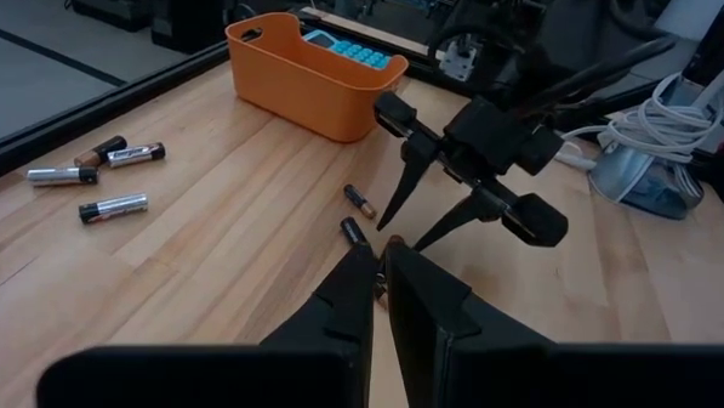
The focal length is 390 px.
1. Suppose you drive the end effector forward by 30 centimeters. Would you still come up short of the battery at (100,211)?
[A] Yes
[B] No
[B] No
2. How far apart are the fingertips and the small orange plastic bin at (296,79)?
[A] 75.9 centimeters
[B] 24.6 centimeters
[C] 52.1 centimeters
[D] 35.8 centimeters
[D] 35.8 centimeters
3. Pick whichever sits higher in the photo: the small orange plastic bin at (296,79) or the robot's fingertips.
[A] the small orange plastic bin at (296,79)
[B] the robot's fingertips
[A] the small orange plastic bin at (296,79)
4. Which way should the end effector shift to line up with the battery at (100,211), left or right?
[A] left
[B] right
[A] left
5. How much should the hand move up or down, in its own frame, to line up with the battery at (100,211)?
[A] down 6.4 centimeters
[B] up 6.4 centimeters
[A] down 6.4 centimeters
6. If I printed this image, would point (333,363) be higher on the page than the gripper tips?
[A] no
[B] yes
[A] no
